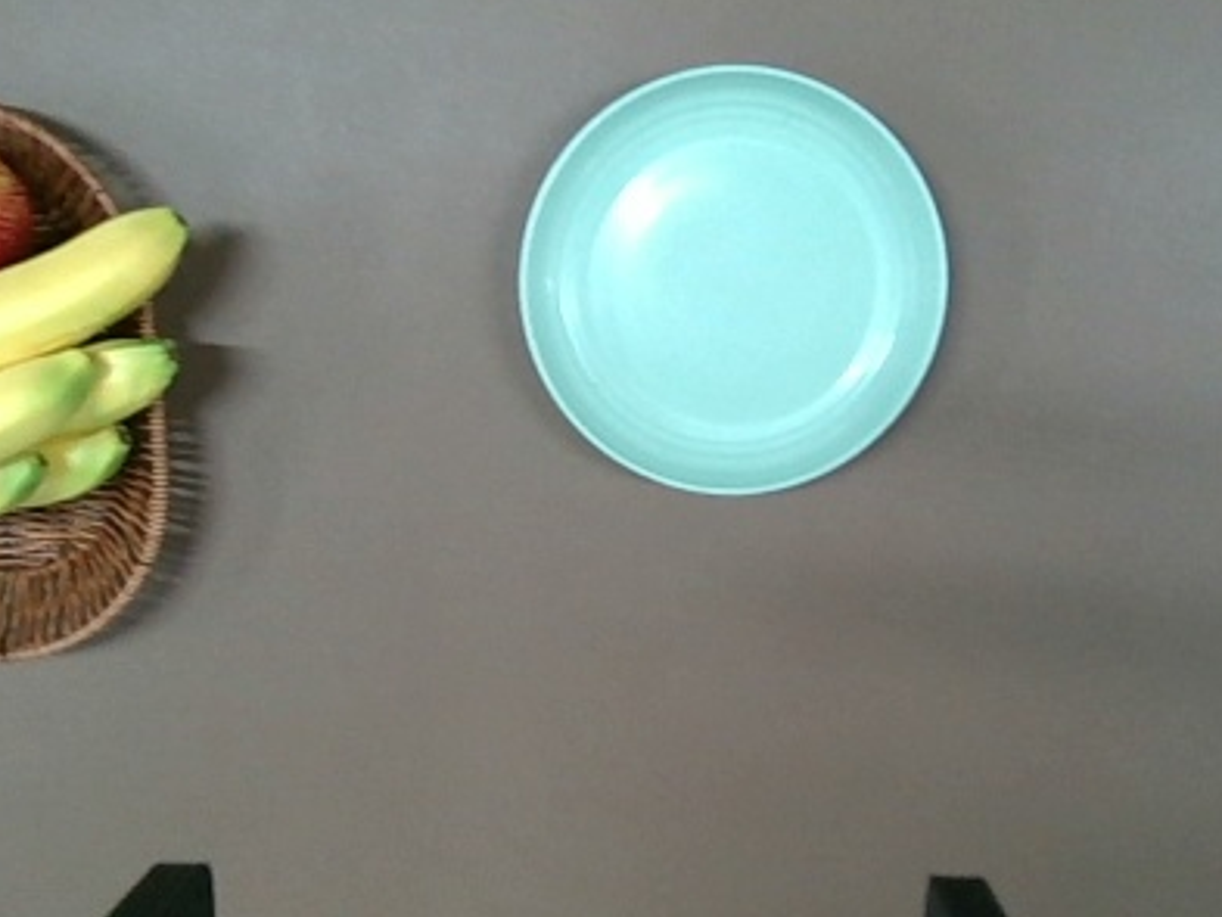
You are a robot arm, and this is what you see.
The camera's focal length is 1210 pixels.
(1) the spot where the brown wicker basket at (x=10, y=585) is: what camera-relative move (left/right, up/down, forward/back) gets the plate at (x=732, y=256) there? Report lengths in centimeters.
Solution: 37.3 cm left, 16.2 cm down, 4.8 cm forward
(2) Would a 33 cm gap between the fingers be wide enough for the plate at (x=732, y=256)?
Solution: yes
